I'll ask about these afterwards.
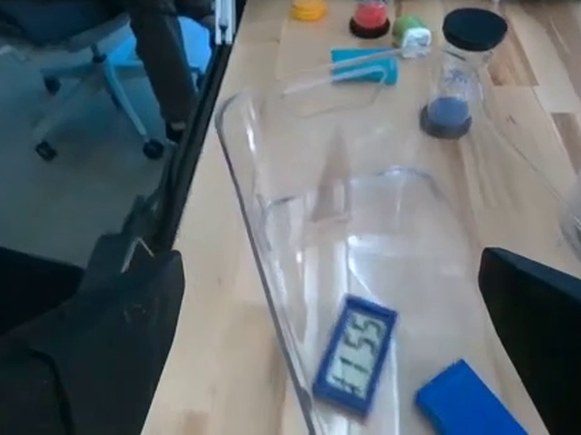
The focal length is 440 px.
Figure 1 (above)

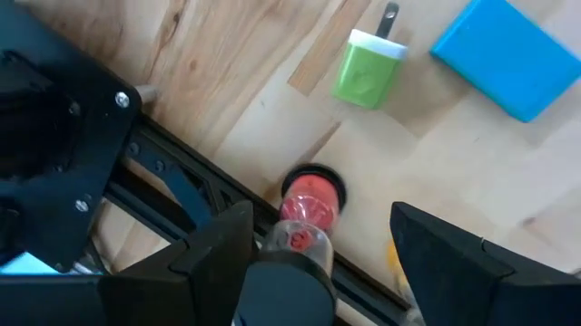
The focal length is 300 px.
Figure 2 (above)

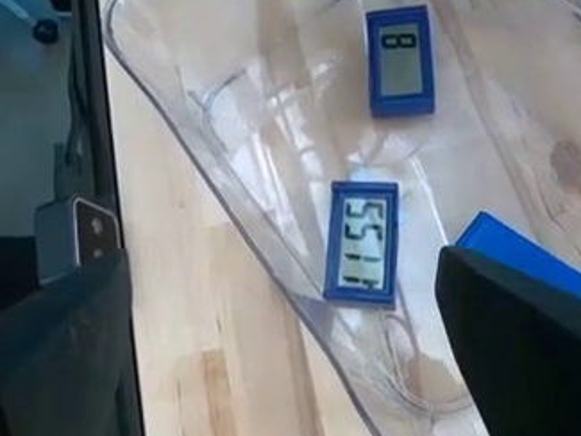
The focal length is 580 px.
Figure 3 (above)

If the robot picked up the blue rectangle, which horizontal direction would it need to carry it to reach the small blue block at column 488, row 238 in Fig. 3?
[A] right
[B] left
A
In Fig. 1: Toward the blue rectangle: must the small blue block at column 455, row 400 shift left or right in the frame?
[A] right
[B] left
B
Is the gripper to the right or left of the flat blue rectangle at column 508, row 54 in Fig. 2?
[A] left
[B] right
A
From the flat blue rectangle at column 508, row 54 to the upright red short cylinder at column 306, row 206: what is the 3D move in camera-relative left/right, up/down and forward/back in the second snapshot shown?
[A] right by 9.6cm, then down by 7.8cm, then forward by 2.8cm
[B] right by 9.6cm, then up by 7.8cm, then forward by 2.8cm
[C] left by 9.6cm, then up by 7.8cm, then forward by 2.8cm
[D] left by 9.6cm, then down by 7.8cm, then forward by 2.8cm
D
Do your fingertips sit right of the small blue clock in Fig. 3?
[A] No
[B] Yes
A
